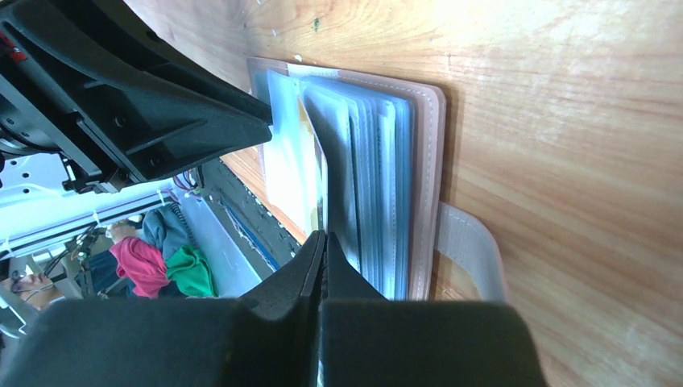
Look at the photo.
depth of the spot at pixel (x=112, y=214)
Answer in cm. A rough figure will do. 82 cm
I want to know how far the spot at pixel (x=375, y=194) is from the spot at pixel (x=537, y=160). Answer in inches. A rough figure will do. 2 in
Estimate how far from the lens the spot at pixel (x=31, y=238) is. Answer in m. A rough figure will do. 0.73 m
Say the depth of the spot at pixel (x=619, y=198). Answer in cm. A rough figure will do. 8 cm
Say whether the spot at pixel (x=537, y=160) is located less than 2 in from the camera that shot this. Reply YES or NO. NO
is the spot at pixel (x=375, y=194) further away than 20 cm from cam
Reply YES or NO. NO
